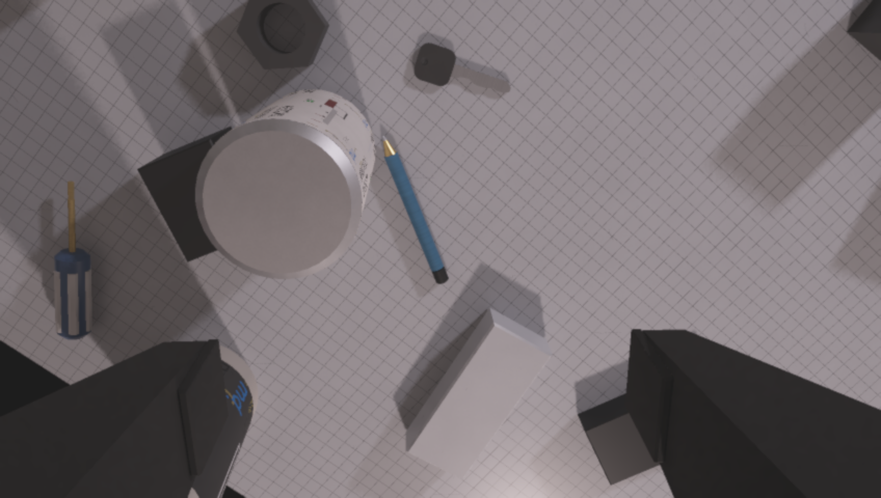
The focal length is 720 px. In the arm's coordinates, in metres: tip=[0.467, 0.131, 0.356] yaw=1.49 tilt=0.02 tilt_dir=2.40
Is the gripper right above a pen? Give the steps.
Pen: at (415, 213)
Spot straight below the gripper: (415, 131)
Offset right in the image: about -0.001 m
Offset up in the image: about -0.044 m
Image right, in the arm's axes = (cos(yaw), sin(yaw)) = (cos(1.49), sin(1.49)) = (0.081, 0.997)
Image up, in the arm's axes = (-sin(yaw), cos(yaw)) = (-0.997, 0.081)
Move = offset right * image right + offset up * image up = -0.001 * (0.081, 0.997) + (-0.044) * (-0.997, 0.081) = (0.044, -0.005) m
Goal = tip + move = (0.467, 0.131) + (0.044, -0.005) = (0.511, 0.126) m
Length of the move = sqrt(0.044^2 + (-0.005)^2) = 0.044 m
Lined up (within 0.02 m)? 0.044 >= 0.02, so no
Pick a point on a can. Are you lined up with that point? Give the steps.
Can: at (288, 185)
Spot straight below the gripper: (415, 131)
Offset right in the image: about -0.051 m
Offset up in the image: about -0.001 m
Image right, in the arm's axes = (cos(yaw), sin(yaw)) = (cos(1.49), sin(1.49)) = (0.081, 0.997)
Image up, in the arm's axes = (-sin(yaw), cos(yaw)) = (-0.997, 0.081)
Move = offset right * image right + offset up * image up = -0.051 * (0.081, 0.997) + (-0.001) * (-0.997, 0.081) = (-0.003, -0.051) m
Goal = tip + move = (0.467, 0.131) + (-0.003, -0.051) = (0.464, 0.080) m
Length of the move = sqrt((-0.003)^2 + (-0.051)^2) = 0.051 m
Lined up (within 0.02 m)? 0.051 >= 0.02, so no
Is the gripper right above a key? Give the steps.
Key: at (448, 68)
Spot straight below the gripper: (415, 131)
Offset right in the image: about 0.018 m
Offset up in the image: about 0.034 m
Image right, in the arm's axes = (cos(yaw), sin(yaw)) = (cos(1.49), sin(1.49)) = (0.081, 0.997)
Image up, in the arm's axes = (-sin(yaw), cos(yaw)) = (-0.997, 0.081)
Move = offset right * image right + offset up * image up = 0.018 * (0.081, 0.997) + 0.034 * (-0.997, 0.081) = (-0.032, 0.021) m
Goal = tip + move = (0.467, 0.131) + (-0.032, 0.021) = (0.435, 0.152) m
Length of the move = sqrt((-0.032)^2 + 0.021^2) = 0.038 m
Lined up (within 0.02 m)? 0.038 >= 0.02, so no
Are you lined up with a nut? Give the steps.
Nut: at (272, 54)
Spot straight below the gripper: (415, 131)
Offset right in the image: about -0.072 m
Offset up in the image: about 0.043 m
Image right, in the arm's axes = (cos(yaw), sin(yaw)) = (cos(1.49), sin(1.49)) = (0.081, 0.997)
Image up, in the arm's axes = (-sin(yaw), cos(yaw)) = (-0.997, 0.081)
Move = offset right * image right + offset up * image up = -0.072 * (0.081, 0.997) + 0.043 * (-0.997, 0.081) = (-0.049, -0.068) m
Goal = tip + move = (0.467, 0.131) + (-0.049, -0.068) = (0.418, 0.063) m
Length of the move = sqrt((-0.049)^2 + (-0.068)^2) = 0.084 m
Lined up (within 0.02 m)? 0.084 >= 0.02, so no
